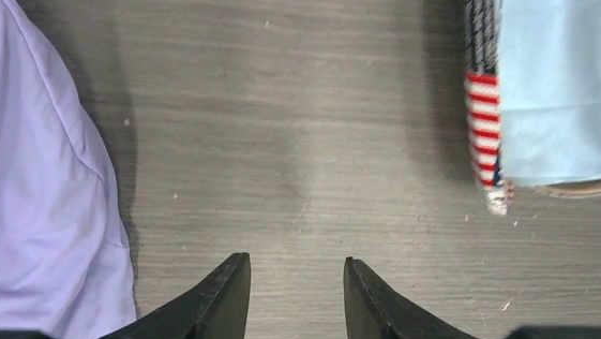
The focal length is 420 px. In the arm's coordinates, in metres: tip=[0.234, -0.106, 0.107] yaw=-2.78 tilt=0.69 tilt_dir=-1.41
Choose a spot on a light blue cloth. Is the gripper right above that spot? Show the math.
Light blue cloth: pixel (564, 5)
Where the gripper would land: (269, 210)
Offset right in the image ≈ 0.148 m
Offset up in the image ≈ 0.110 m
Image right, in the arm's axes = (cos(yaw), sin(yaw)) = (cos(-2.78), sin(-2.78)) = (-0.935, -0.354)
Image up, in the arm's axes = (-sin(yaw), cos(yaw)) = (0.354, -0.935)
Move = offset right × image right + offset up × image up = 0.148 × (-0.935, -0.354) + 0.110 × (0.354, -0.935) = (-0.099, -0.155) m
New position = tip + move = (0.234, -0.106) + (-0.099, -0.155) = (0.135, -0.261) m
Distance to move = √((-0.099)² + (-0.155)²) = 0.184 m
Lined up (within 0.02 m)? 0.184 ≥ 0.02, so no
